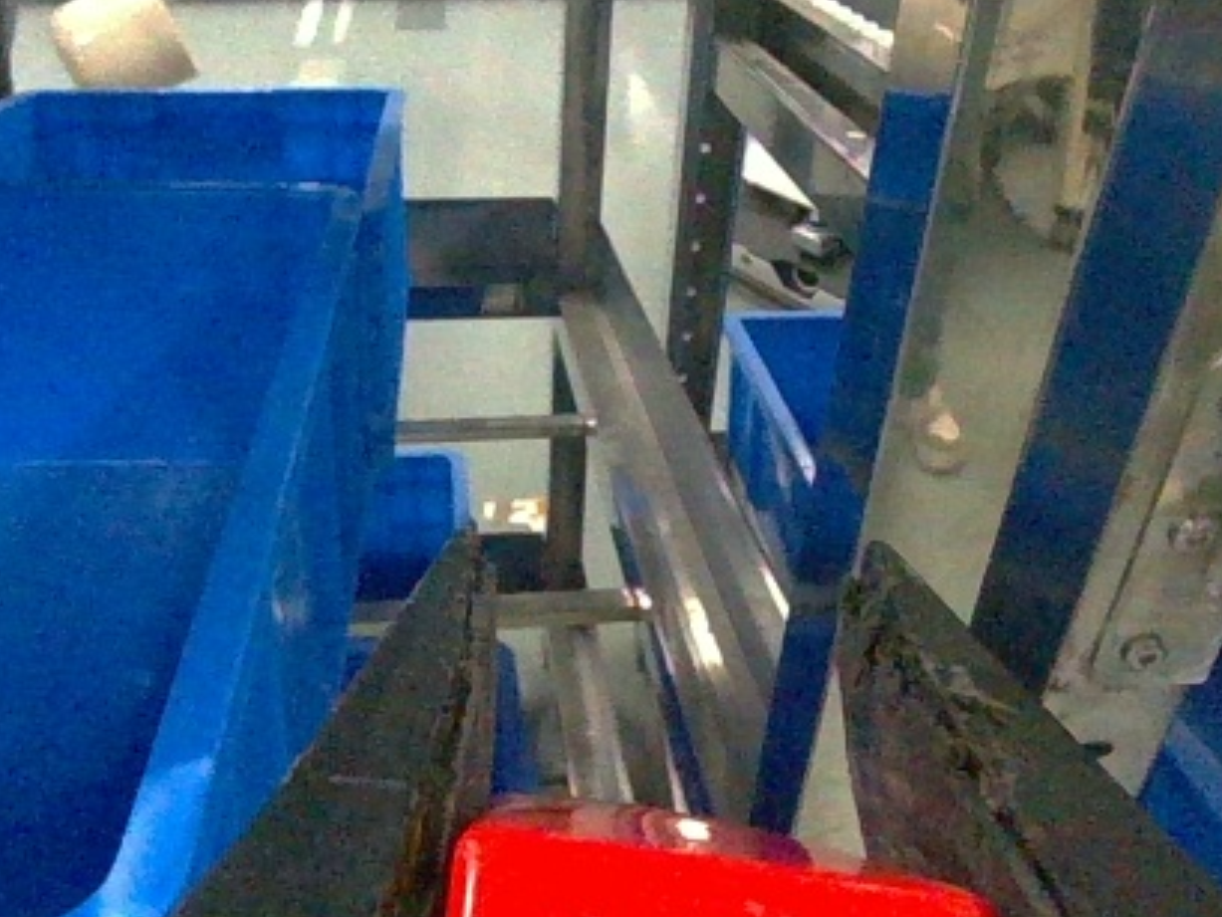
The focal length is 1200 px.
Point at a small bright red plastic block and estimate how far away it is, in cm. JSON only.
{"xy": [718, 912], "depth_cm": 6.7}
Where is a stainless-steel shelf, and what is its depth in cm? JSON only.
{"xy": [613, 368], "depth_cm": 88.7}
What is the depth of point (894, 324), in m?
0.271
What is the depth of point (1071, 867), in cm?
6.5
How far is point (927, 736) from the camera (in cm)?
7.7
